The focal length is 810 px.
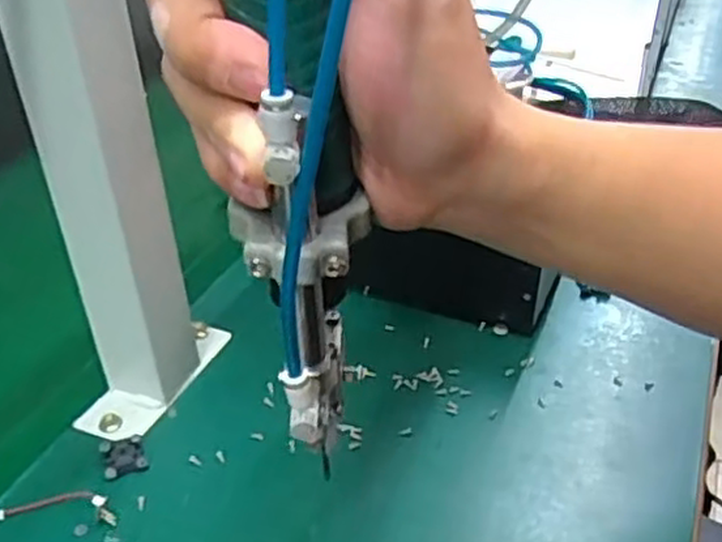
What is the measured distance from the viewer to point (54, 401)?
50.5 centimetres

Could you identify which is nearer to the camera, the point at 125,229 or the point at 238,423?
the point at 125,229

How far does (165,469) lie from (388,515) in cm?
12.4

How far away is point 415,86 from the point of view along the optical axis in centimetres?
23.1

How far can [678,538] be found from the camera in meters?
0.41

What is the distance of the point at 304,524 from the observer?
0.43 meters

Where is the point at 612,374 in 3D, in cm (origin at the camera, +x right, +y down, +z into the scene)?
(16.2, 6.7, 50.0)

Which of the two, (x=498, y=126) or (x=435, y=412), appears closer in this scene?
(x=498, y=126)

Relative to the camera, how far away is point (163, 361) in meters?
0.49

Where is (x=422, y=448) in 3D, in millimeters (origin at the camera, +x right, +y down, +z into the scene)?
(37, 102, 466)

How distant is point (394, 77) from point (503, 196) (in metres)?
0.06

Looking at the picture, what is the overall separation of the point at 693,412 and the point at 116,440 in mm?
338

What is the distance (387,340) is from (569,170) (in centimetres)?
28.0

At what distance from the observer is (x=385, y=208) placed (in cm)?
27.7

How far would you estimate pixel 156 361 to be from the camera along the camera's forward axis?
18.87 inches

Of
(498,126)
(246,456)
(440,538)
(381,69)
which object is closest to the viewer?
(381,69)

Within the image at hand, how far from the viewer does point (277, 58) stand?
20.7 centimetres

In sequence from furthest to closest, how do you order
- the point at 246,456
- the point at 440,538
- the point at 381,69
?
the point at 246,456 > the point at 440,538 > the point at 381,69

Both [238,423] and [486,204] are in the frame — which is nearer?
[486,204]

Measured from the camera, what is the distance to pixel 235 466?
18.26 inches

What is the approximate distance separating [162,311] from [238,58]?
0.27 m

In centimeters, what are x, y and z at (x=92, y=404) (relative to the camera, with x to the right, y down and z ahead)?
(-14.9, 7.6, 49.8)

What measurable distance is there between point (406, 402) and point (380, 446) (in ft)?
0.12
